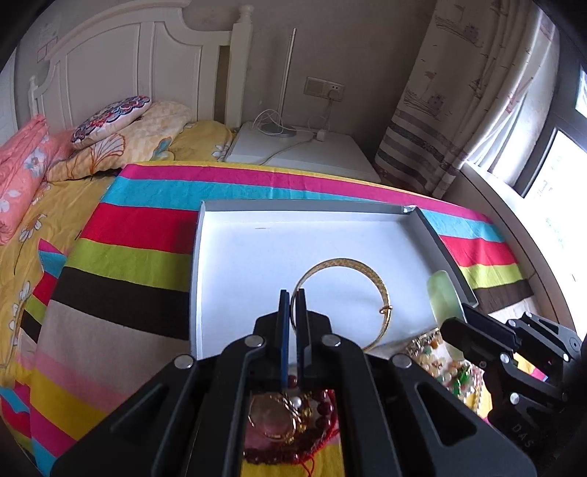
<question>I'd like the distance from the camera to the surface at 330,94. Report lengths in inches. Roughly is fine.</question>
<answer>The camera is 33 inches from the surface at 330,94.</answer>
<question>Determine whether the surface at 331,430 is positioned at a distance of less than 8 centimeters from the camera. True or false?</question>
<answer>False</answer>
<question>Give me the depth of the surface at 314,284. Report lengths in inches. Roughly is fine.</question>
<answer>Around 8 inches.</answer>
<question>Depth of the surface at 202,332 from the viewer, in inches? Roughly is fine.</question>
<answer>Its depth is about 6 inches.</answer>
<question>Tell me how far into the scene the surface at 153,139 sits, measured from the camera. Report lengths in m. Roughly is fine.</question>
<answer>Roughly 0.60 meters.</answer>
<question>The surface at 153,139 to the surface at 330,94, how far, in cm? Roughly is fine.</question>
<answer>76 centimeters</answer>
